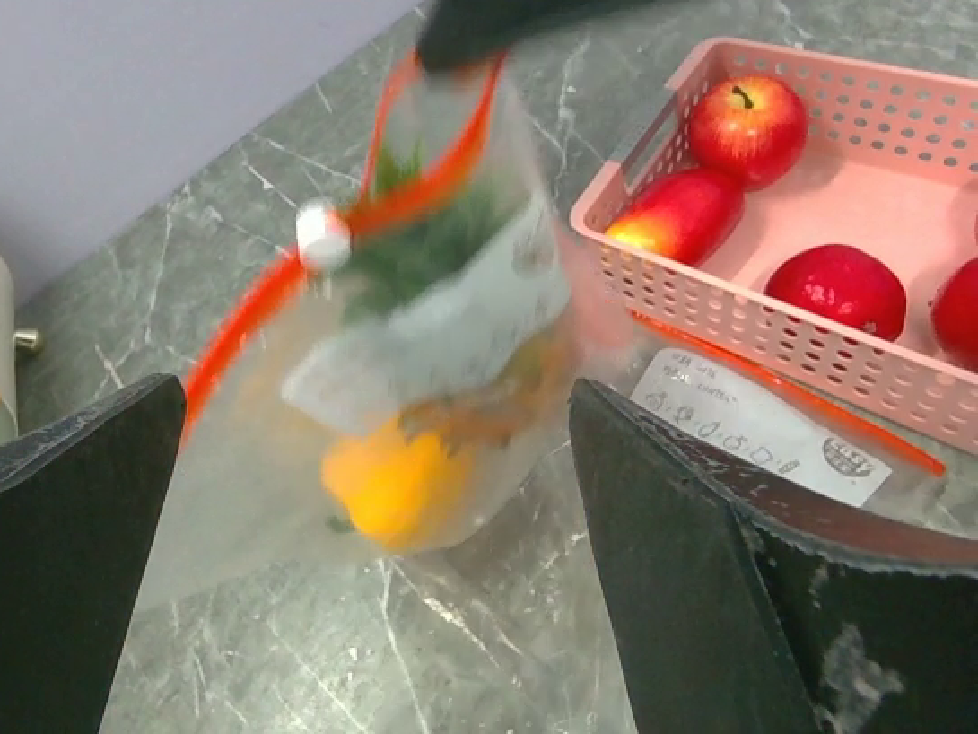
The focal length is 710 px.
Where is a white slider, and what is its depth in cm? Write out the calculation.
Pixel: (322, 232)
Edge pixels: (323, 200), (323, 271)
Size in pixels = 271 − 200 = 71 px
Real size ≈ 2.1 cm
Distance from the camera = focal length × real size / size in pixels = 710 × 2.1 / 71 = 21.0 cm
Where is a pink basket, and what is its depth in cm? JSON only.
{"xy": [883, 182], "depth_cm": 49.9}
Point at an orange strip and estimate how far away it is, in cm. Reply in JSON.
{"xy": [844, 419], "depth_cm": 41.3}
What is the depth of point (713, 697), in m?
0.081
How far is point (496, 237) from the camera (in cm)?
21.8
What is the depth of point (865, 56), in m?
0.579
